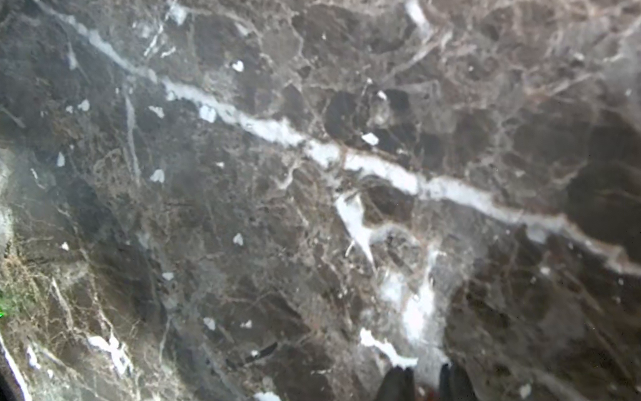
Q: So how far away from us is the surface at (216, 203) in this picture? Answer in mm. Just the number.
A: 160
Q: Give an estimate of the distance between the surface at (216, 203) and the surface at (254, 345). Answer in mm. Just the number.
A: 47
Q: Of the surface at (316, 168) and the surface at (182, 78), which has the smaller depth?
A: surface at (316, 168)
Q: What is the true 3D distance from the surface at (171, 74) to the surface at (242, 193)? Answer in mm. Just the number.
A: 52
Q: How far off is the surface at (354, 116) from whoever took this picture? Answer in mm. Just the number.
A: 118
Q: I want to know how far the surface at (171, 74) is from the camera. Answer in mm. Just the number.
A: 166
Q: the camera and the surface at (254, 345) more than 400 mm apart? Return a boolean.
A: false
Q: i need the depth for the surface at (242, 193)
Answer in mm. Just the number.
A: 151
